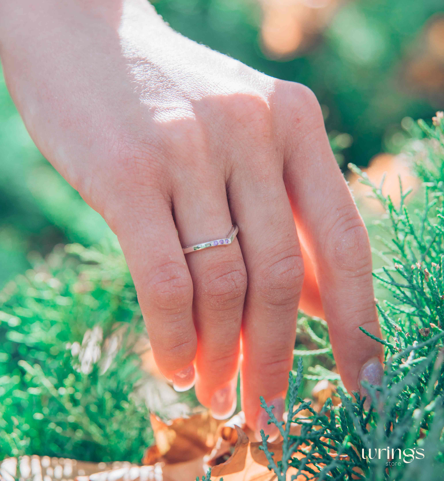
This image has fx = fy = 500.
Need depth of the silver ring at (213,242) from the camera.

15.1 centimetres

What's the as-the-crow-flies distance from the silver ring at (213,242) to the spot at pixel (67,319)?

6.8 centimetres

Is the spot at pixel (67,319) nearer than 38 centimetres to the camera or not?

Yes

